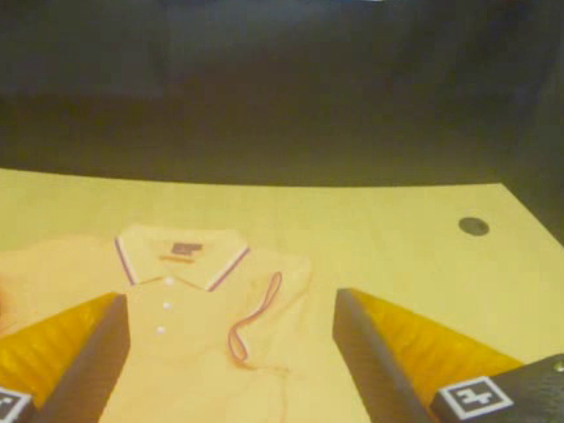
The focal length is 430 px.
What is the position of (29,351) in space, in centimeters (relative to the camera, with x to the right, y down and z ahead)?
(-7.1, 5.2, 10.2)

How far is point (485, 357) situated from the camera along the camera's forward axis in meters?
0.106

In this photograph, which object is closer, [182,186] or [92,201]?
[92,201]

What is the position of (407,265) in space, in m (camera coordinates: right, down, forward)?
(0.176, 0.091, 0.568)

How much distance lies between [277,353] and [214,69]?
452mm

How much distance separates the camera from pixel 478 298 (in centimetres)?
51.0

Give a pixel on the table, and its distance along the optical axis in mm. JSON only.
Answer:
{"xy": [539, 298], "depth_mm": 499}

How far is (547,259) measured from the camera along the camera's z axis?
570 millimetres

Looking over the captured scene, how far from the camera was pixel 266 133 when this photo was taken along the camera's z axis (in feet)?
2.180

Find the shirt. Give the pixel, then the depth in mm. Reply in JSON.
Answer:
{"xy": [200, 376], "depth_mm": 387}

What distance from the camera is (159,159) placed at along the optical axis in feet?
2.239

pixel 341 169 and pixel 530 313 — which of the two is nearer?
pixel 530 313

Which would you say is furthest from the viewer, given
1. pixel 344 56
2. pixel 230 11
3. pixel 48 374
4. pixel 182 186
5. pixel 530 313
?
pixel 182 186

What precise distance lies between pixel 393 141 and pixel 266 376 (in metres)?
0.484

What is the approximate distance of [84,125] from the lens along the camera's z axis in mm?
628

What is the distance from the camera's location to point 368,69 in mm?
603

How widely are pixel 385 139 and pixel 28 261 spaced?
593mm

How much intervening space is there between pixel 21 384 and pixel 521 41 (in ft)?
2.576

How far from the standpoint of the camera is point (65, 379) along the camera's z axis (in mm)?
93
